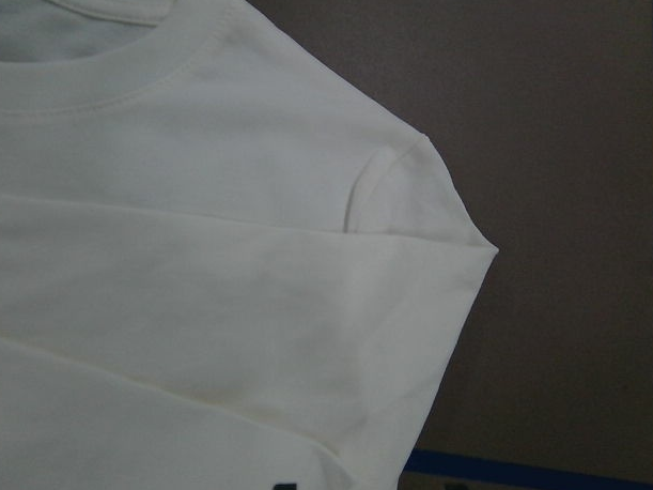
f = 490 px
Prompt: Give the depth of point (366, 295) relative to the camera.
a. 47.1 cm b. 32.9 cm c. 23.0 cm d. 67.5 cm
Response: c. 23.0 cm

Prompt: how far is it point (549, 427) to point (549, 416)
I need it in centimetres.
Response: 0.5 cm.

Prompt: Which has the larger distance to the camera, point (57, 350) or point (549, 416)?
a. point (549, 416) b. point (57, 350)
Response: a. point (549, 416)

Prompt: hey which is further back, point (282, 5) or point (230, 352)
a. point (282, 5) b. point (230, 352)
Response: a. point (282, 5)

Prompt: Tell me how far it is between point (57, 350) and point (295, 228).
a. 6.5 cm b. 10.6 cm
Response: b. 10.6 cm

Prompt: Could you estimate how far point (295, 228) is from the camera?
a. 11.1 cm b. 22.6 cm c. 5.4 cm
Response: b. 22.6 cm

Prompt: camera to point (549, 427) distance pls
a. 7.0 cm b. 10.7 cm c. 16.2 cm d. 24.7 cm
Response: d. 24.7 cm

